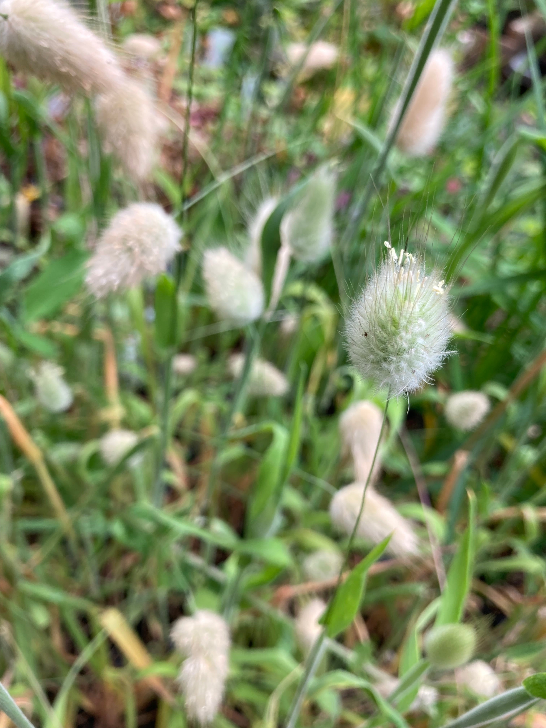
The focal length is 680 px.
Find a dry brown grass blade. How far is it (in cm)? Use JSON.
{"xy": [132, 649], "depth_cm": 24.2}
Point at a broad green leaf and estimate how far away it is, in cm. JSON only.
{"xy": [460, 572], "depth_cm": 18.3}
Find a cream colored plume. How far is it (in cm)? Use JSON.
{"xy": [427, 106], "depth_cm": 23.7}
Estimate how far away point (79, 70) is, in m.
0.16
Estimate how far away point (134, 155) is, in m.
0.19
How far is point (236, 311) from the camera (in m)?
0.21
